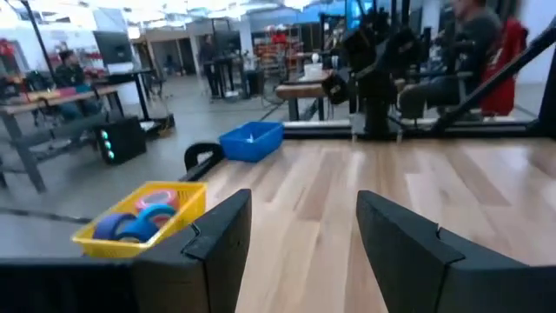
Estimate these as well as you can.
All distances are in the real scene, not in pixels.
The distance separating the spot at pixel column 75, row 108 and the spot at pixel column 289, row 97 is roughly 116.5 inches.
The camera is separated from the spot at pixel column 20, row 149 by 108.2 inches.
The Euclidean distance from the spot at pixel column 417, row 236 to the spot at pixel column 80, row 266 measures 2.7 inches.
